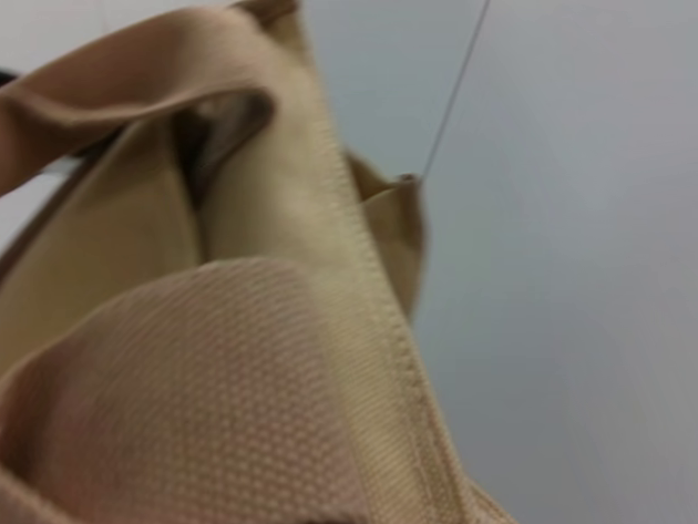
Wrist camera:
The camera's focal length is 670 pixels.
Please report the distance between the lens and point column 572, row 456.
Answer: approx. 529 mm
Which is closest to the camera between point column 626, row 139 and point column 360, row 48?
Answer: point column 626, row 139
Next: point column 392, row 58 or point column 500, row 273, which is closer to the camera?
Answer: point column 500, row 273
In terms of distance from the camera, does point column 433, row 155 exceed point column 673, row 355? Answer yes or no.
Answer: yes
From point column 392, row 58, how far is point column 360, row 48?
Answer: approx. 54 mm
